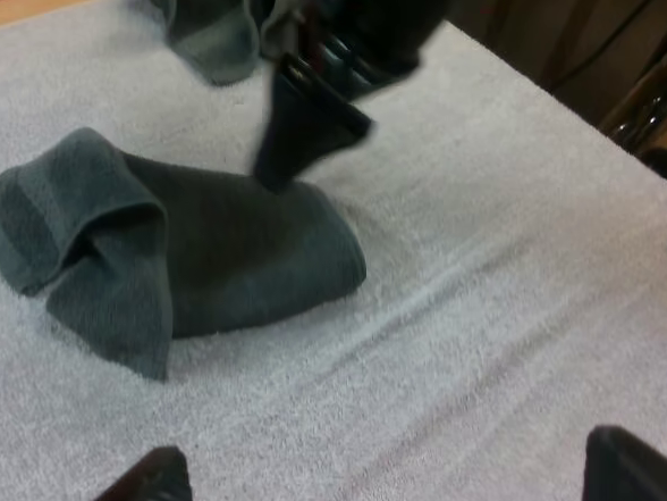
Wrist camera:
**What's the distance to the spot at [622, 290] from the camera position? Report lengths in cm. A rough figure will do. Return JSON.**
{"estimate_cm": 55}

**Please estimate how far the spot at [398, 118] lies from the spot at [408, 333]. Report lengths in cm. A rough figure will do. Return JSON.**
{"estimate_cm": 23}

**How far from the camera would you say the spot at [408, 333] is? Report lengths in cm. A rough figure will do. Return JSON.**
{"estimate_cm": 48}

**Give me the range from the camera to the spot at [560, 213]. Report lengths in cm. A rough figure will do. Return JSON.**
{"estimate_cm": 59}

